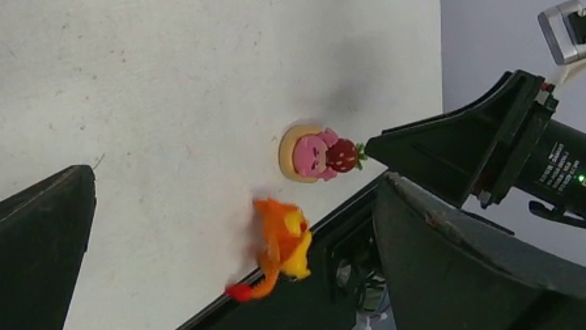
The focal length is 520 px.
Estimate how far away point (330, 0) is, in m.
0.507
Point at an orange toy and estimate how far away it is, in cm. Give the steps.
Location: (283, 254)
Edges: (262, 298), (292, 204)
Size in the image = √((292 − 262)² + (298 − 204)²) = 99 px
Real size ≈ 8.1 cm
Depth = focal length × real size ÷ size in the image = 520 × 8.1 ÷ 99 = 42.5 cm
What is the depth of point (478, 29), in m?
0.763
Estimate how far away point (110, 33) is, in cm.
31.4
